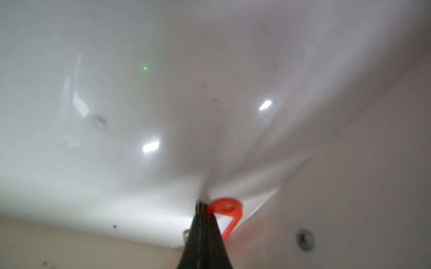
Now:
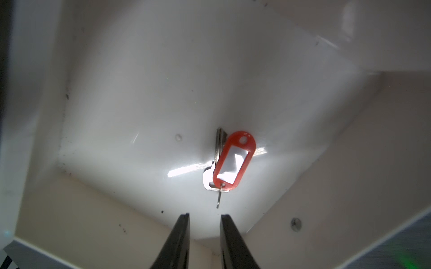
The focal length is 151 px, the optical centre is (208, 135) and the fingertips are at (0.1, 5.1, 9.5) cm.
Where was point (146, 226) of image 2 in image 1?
[95, 248]
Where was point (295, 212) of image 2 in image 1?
[301, 219]
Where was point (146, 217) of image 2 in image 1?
[94, 235]
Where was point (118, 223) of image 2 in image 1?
[42, 260]
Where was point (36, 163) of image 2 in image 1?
out of view
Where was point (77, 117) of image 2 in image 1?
out of view
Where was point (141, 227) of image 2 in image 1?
[84, 254]
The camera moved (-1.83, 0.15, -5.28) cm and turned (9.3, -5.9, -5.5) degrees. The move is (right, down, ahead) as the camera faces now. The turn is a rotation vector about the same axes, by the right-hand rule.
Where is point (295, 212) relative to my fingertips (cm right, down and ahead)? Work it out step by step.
In image 1: (301, 219)
Lens distortion: small
Corrected for the turn = (301, 219) rotated by (-9.3, 5.9, 5.5) degrees = (326, 275)
Parallax in y = 275 - 212 = 63 px
Pixels from centre = 275 - 135 = 140 px
Depth = (focal length * move down - pixels from centre * move ahead) / parallax = (151 * 0.15 - 140 * (-5.28)) / 63 = (22.65 - (-739.2)) / 63 = 761.85 / 63 = 12.1 cm
Right of the camera: about 7.0 cm
Down from the camera: about 5.8 cm
From the fingertips = (right, down, depth) - fingertips = (7.0, 5.8, 12.1) - (0.1, 5.1, 9.5) = (6.9, 0.7, 2.6) cm
Would closing now pinch that exact spot? no
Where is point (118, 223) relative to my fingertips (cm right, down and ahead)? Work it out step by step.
In image 1: (42, 260)
Lens distortion: small
Corrected for the turn = (42, 260) rotated by (-9.3, 5.9, 5.5) degrees = (40, 272)
Parallax in x = 40 - 118 = -78 px
Pixels from centre = 40 - 208 = -168 px
Depth = (focal length * move right - pixels from centre * move ahead) / parallax = (151 * (-1.83) - (-168) * (-5.28)) / (-78) = (-276.33 - 887.04) / (-78) = -1163.37 / (-78) = 14.9 cm
Right of the camera: about -8.8 cm
Down from the camera: about 8.1 cm
From the fingertips = (right, down, depth) - fingertips = (-8.8, 8.1, 14.9) - (0.1, 5.1, 9.5) = (-8.9, 3.0, 5.4) cm
Would closing now pinch that exact spot? no
